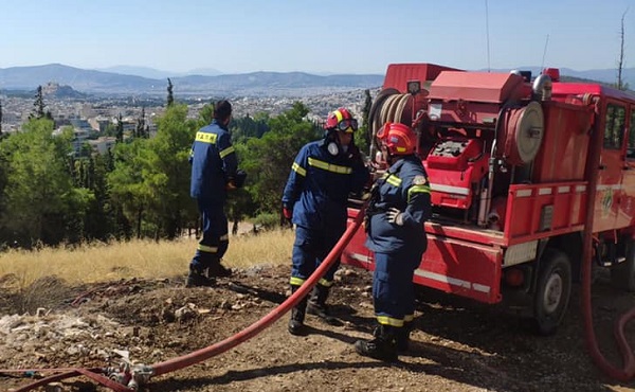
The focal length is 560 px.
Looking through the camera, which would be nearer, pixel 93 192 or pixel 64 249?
pixel 64 249

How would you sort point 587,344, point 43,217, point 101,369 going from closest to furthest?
point 101,369 → point 587,344 → point 43,217

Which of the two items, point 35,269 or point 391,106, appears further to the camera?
point 35,269

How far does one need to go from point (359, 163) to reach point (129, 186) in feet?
91.6

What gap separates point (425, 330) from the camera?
5.87 metres

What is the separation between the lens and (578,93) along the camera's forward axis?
6.47 m

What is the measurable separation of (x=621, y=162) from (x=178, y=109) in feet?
87.3

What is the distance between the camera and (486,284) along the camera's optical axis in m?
4.97

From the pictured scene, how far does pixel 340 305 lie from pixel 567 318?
277cm

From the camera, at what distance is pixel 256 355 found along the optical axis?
4691mm

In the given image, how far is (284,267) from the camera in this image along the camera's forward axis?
26.1ft

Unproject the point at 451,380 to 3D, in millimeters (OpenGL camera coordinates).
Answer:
(1081, -1491, -4551)

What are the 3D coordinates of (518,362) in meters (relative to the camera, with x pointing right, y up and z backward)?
(1.86, -1.55, -5.24)

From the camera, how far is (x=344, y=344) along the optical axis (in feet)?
16.5

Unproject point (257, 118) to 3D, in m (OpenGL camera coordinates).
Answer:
(-4.77, 6.21, -45.00)

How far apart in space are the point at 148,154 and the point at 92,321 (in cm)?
2604

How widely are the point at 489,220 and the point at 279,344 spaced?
2.27 meters

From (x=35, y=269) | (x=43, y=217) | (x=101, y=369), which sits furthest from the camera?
(x=43, y=217)

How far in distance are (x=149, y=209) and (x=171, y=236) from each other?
1962 millimetres

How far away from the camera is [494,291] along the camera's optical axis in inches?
195

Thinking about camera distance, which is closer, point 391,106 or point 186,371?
point 186,371

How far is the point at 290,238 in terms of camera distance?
1180cm

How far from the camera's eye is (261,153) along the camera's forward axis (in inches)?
1280
